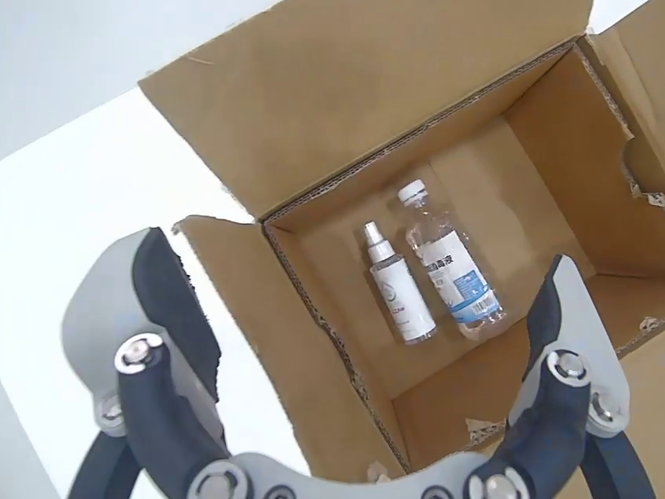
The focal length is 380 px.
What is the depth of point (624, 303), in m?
0.345
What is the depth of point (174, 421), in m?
0.071
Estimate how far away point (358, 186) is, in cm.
36.1
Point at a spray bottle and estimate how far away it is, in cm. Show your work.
Pixel: (399, 284)
Endpoints: (366, 223), (422, 339)
Apparent span = √((422 - 366)² + (339 - 223)²) = 129 px
Physical span ≈ 14.2 cm
Distance = focal length · physical span / apparent span = 380 · 14.2 / 129 = 41.8 cm
